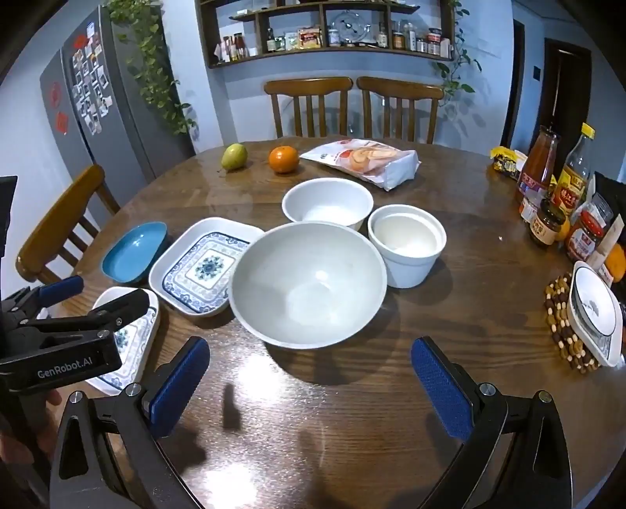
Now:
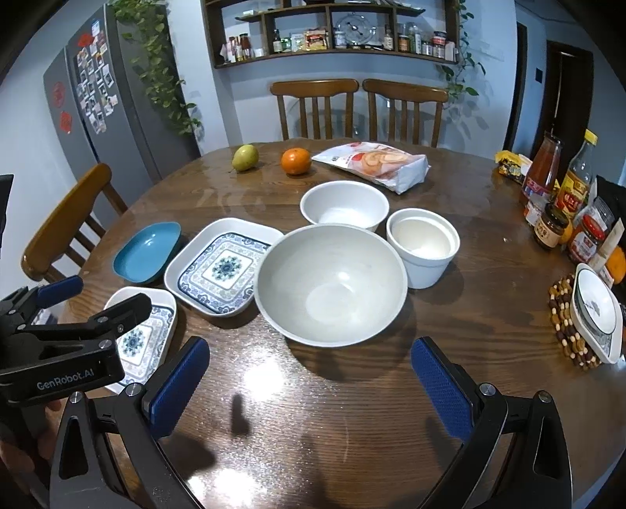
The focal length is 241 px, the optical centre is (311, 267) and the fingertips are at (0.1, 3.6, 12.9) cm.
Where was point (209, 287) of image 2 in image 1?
[192, 286]
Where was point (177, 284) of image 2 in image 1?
[161, 284]
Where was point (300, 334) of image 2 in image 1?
[274, 335]
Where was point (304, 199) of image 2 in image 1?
[286, 197]
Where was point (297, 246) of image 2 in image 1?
[275, 244]
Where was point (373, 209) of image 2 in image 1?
[357, 206]
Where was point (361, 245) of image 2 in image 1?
[342, 243]
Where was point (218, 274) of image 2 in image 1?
[201, 274]
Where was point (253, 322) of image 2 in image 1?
[232, 322]
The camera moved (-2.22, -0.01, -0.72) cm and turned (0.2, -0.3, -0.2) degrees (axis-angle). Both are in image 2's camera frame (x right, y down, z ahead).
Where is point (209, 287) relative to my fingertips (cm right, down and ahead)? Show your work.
Match in image 1: (192, 286)
Lens distortion: too large to triangulate
Depth by eye ≈ 29.7 cm
Right of the camera ≈ -13.4 cm
Down from the camera ≈ 2.7 cm
Offset = (right, down, depth) − fingertips = (-13.4, 2.7, 29.7) − (0.1, 3.6, 12.9) = (-13.5, -0.9, 16.8) cm
Between the fingers? no
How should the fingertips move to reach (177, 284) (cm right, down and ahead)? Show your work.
Match in image 1: (161, 284)
Lens distortion: too large to triangulate
Depth by eye ≈ 29.7 cm
Right of the camera ≈ -18.6 cm
Down from the camera ≈ 2.5 cm
Offset = (right, down, depth) − fingertips = (-18.6, 2.5, 29.7) − (0.1, 3.6, 12.9) = (-18.7, -1.1, 16.8) cm
Between the fingers? no
